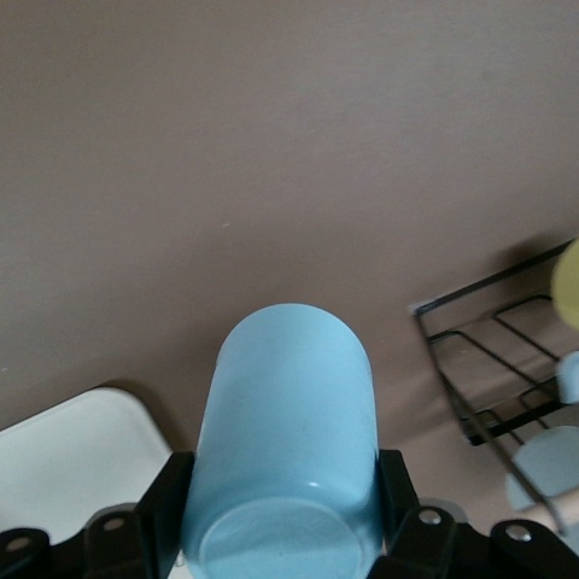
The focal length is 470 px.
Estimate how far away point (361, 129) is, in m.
0.34
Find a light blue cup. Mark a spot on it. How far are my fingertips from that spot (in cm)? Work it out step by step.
Where the fingertips would meet: pixel (286, 471), depth ≈ 16.4 cm
Light blue cup: pixel (284, 501), depth ≈ 11.2 cm
Ahead = object depth − fingertip depth = 11.2 − 16.4 = -5.2 cm
Right of the fingertips ≈ 0.3 cm
Down from the fingertips ≈ -1.2 cm
Total distance = √(ahead² + right² + down²) = √((-5.2)² + 0.3² + (-1.2)²) = 5.3 cm
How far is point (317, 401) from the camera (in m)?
0.14
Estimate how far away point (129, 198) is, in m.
0.34
